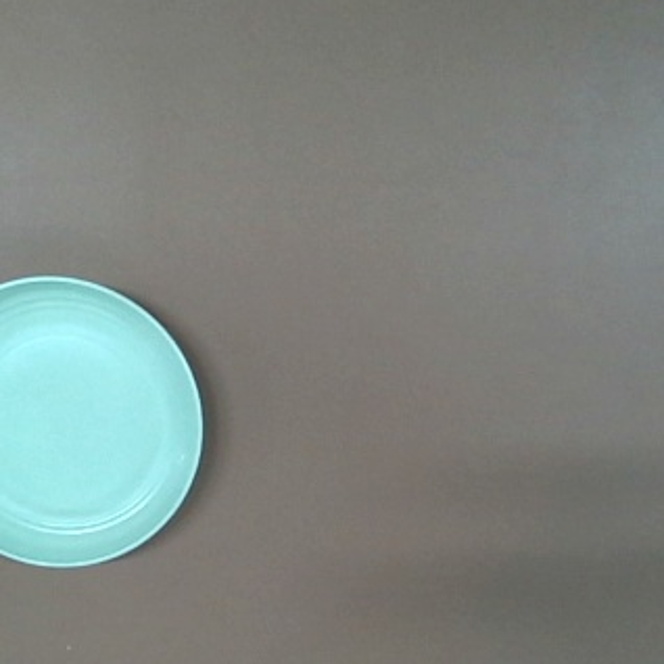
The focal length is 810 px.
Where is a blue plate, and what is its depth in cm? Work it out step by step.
Position in the image: (55, 406)
Opposite edges: (55, 278), (55, 566)
Apparent size = 566 - 278 = 288 px
Real size ~ 19.9 cm
Depth = focal length * real size / apparent size = 810 * 19.9 / 288 = 56.0 cm
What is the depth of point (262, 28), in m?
0.519
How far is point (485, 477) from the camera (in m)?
0.571
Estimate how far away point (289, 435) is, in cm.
56.8
